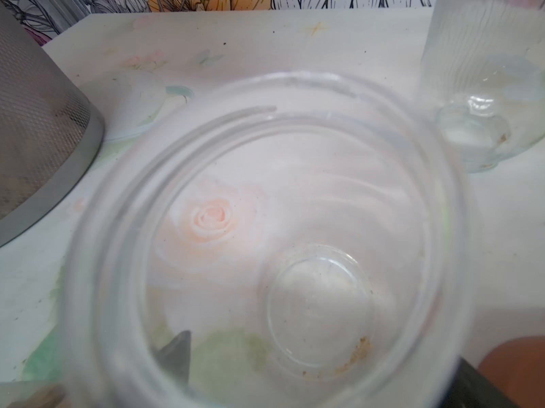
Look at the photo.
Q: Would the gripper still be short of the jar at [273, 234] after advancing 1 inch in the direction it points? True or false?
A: True
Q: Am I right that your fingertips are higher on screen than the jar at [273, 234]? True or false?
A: False.
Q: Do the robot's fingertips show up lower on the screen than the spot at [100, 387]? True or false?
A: False.
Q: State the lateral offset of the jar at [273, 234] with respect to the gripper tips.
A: From here, 2.3 centimetres left.
